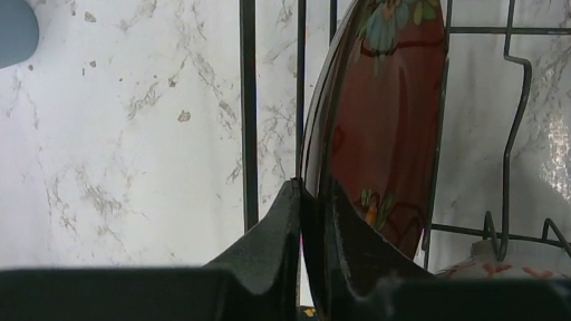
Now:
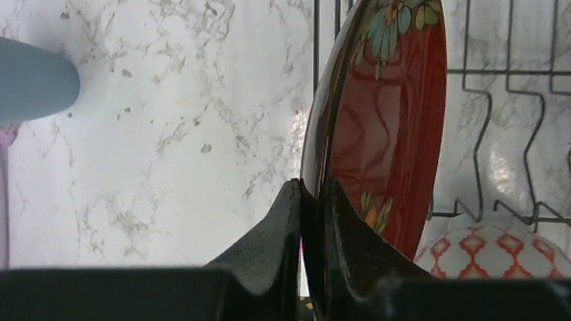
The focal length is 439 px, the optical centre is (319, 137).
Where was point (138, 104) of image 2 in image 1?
[105, 57]
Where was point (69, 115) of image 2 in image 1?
[30, 67]
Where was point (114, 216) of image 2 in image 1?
[85, 190]
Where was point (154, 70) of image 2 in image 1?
[121, 14]
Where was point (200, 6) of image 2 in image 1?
out of view
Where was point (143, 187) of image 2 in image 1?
[114, 159]
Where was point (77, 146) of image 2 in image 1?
[41, 105]
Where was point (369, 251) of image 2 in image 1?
on the gripper
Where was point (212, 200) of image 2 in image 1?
[192, 180]
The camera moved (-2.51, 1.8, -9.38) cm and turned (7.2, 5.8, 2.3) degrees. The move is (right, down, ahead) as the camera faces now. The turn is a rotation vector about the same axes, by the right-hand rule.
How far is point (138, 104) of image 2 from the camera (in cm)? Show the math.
Match in image 1: (105, 57)
Lens distortion: small
Corrected for the turn = (105, 57) rotated by (-7.2, -5.8, -2.3) degrees = (48, 120)
Parallax in x = 48 - 138 = -90 px
Pixels from centre = 48 - 319 = -271 px
Depth = (focal length * move right - pixels from centre * move ahead) / parallax = (439 * (-2.51) - (-271) * (-9.38)) / (-90) = (-1101.89 - 2541.98) / (-90) = -3643.87 / (-90) = 40.5 cm
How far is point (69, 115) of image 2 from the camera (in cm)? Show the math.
Match in image 1: (30, 67)
Lens distortion: small
Corrected for the turn = (30, 67) rotated by (-7.2, -5.8, -2.3) degrees = (-36, 133)
Parallax in x = -36 - 69 = -105 px
Pixels from centre = -36 - 319 = -355 px
Depth = (focal length * move right - pixels from centre * move ahead) / parallax = (439 * (-2.51) - (-355) * (-9.38)) / (-105) = (-1101.89 - 3329.9) / (-105) = -4431.79 / (-105) = 42.2 cm
